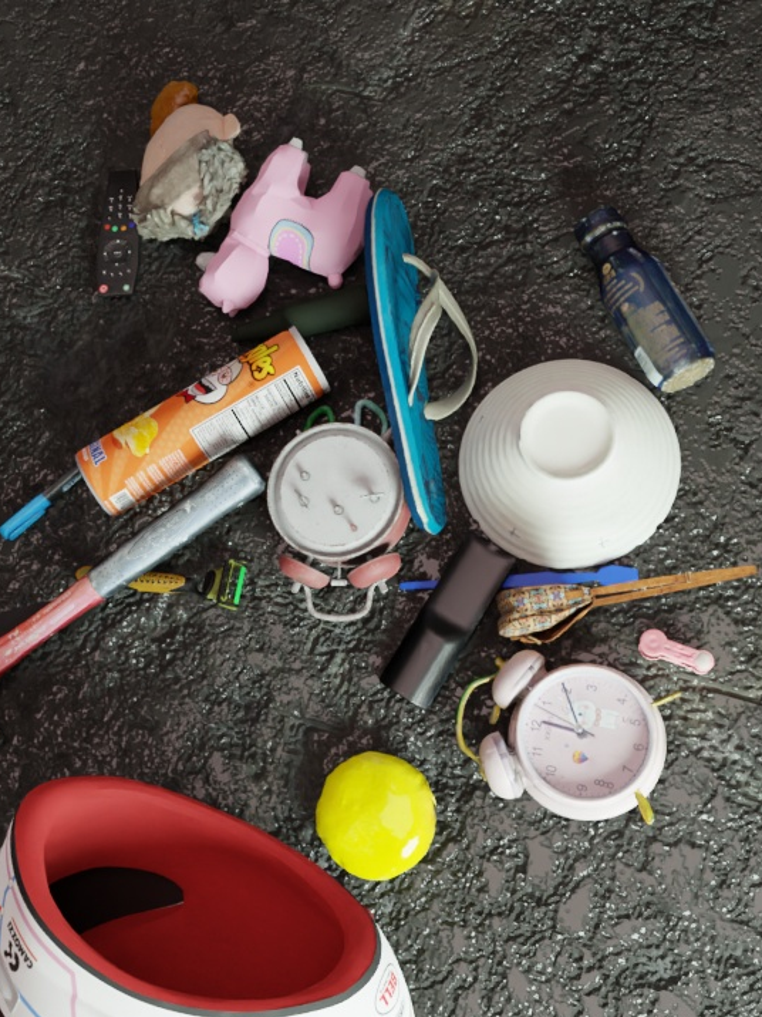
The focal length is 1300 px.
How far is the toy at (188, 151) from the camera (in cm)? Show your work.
Opposite edges: (187, 81), (152, 241)
True size across the view ≈ 14.5 cm
Size in pixels = √((187 - 152)² + (241 - 81)²) = 164 px
Depth = focal length · true size / size in pixels = 1300 · 14.5 / 164 = 114.9 cm
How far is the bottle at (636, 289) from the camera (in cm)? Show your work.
Opposite edges: (588, 213), (692, 386)
True size across the view ≈ 16.2 cm
Size in pixels = √((692 - 588)² + (386 - 213)²) = 202 px
Depth = focal length · true size / size in pixels = 1300 · 16.2 / 202 = 104.3 cm
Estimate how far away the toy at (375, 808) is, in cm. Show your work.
Opposite edges: (375, 751), (375, 881)
True size across the view ≈ 9.8 cm
Size in pixels = 881 - 751 = 130 px
Depth = focal length · true size / size in pixels = 1300 · 9.8 / 130 = 98.0 cm
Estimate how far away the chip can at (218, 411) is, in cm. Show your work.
Opposite edges: (89, 489), (315, 357)
True size across the view ≈ 21.7 cm
Size in pixels = √((315 - 89)² + (489 - 357)²) = 262 px
Depth = focal length · true size / size in pixels = 1300 · 21.7 / 262 = 107.7 cm
